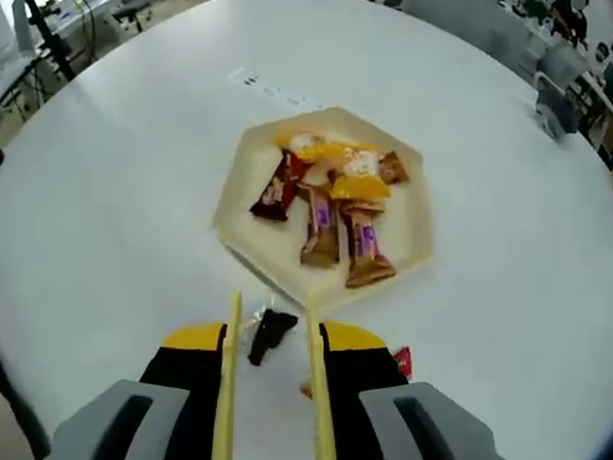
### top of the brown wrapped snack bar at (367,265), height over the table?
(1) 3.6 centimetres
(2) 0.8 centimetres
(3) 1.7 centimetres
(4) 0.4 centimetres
1

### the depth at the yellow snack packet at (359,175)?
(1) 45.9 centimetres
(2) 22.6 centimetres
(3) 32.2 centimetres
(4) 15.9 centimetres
2

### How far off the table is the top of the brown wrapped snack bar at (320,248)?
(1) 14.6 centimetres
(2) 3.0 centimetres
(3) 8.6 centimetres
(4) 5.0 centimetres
2

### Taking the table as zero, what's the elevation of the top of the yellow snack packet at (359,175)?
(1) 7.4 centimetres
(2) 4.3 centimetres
2

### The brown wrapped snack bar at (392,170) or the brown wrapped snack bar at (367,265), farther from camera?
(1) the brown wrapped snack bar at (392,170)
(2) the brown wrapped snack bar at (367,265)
1

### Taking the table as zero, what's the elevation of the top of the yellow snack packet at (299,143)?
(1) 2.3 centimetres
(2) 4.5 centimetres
2

